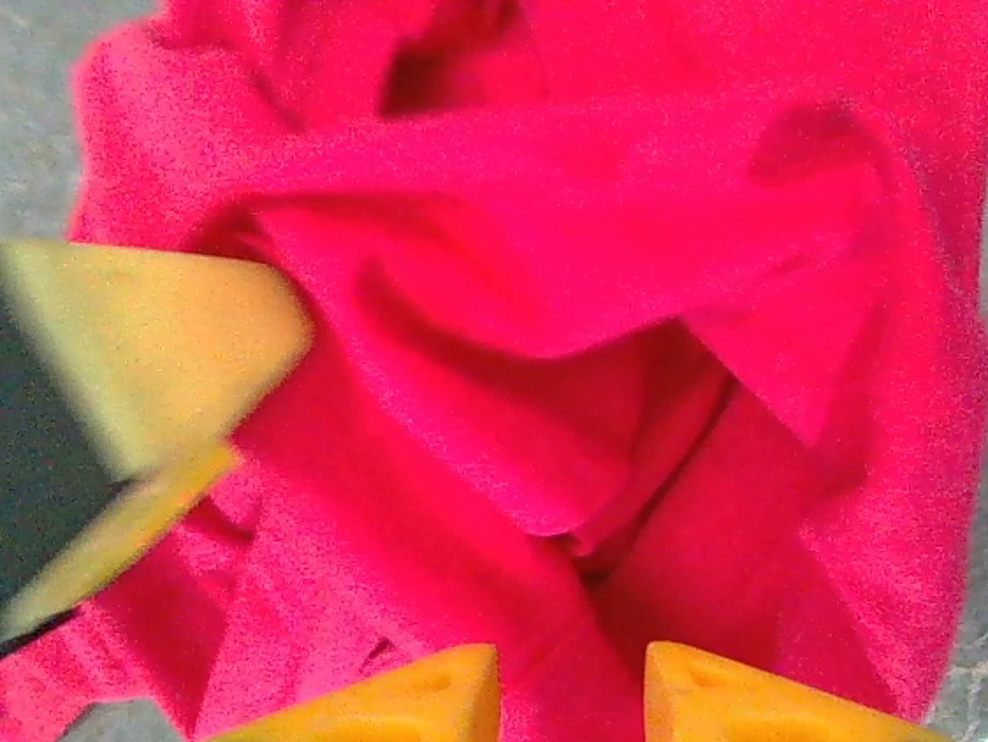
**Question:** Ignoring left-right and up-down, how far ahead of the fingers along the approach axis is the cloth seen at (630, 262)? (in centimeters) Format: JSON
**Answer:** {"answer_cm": 4.0}

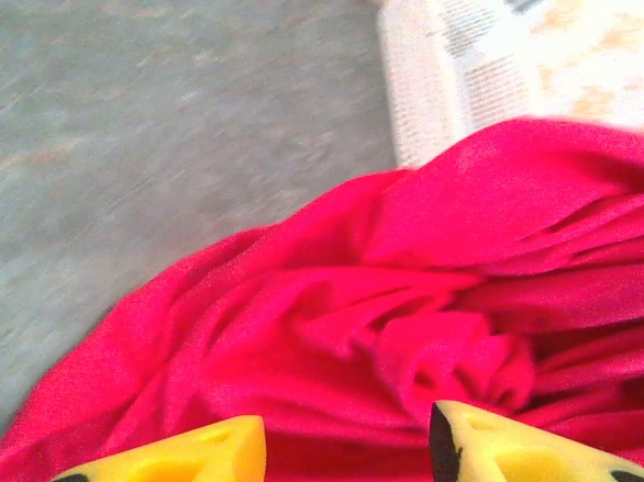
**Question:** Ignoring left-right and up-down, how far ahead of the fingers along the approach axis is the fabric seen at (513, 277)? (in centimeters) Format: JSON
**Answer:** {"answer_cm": 10.4}

